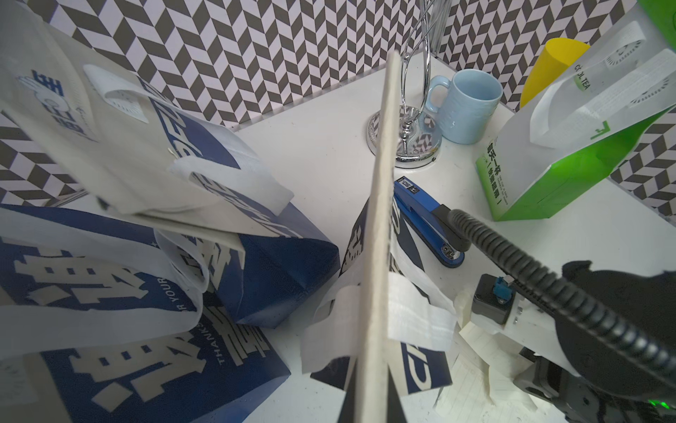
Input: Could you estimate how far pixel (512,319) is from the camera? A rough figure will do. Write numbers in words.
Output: Twenty centimetres.
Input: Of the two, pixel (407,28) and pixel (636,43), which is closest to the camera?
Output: Pixel (636,43).
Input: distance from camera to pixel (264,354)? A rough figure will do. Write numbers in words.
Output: Twenty-three centimetres.
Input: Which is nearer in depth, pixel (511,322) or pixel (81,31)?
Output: Pixel (511,322).
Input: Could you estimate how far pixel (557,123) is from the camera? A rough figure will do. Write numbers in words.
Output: Twenty-eight centimetres.
